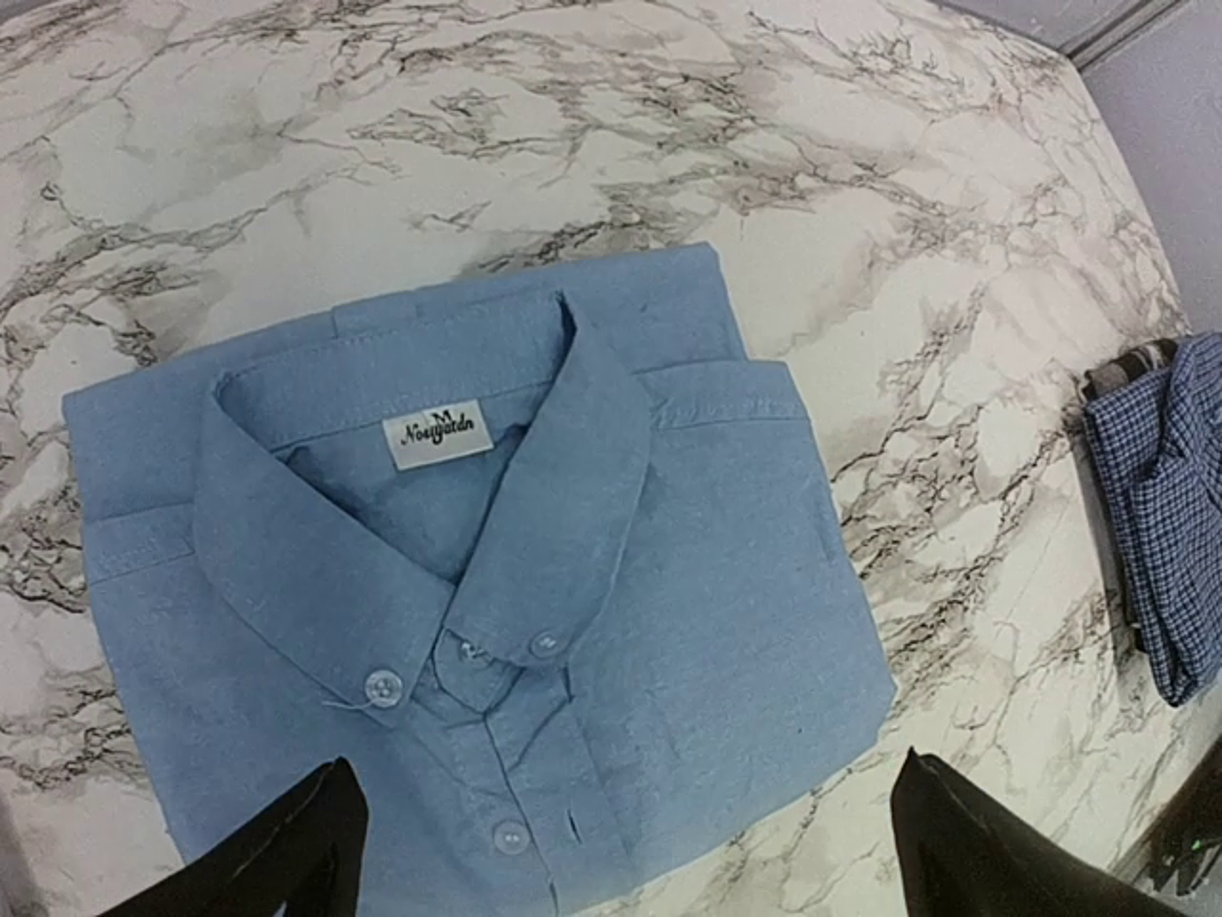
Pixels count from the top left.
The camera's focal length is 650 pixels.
**Give me the signed offset of the white label from the camera along each of the axes x right, y down, z forward, in cm.**
[-5.5, -1.3, 20.3]

